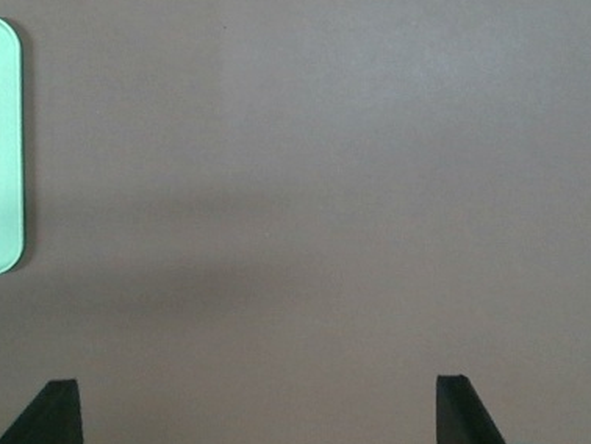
The distance from the camera to the surface at 386,238 is 63 cm.
In the real scene, the surface at 96,388 and the surface at 574,302 are separated by 52 cm, point to point.
From where the picture was taken, the surface at 138,405 is about 67 cm away.
Taking depth into account, the surface at 555,435 and the surface at 374,191 are 33 cm apart.
The surface at 96,388 appears at a camera distance of 67 cm.
